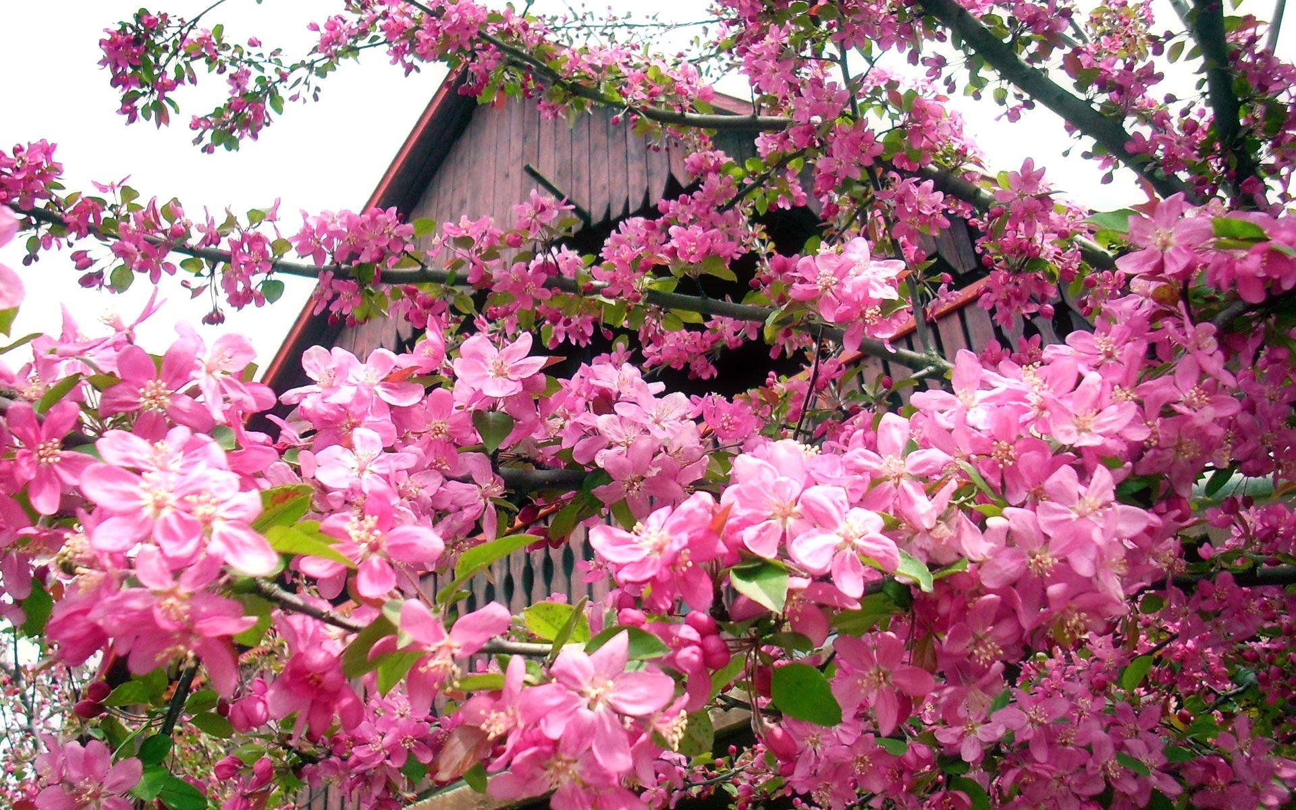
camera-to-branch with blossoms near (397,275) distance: 120 centimetres.
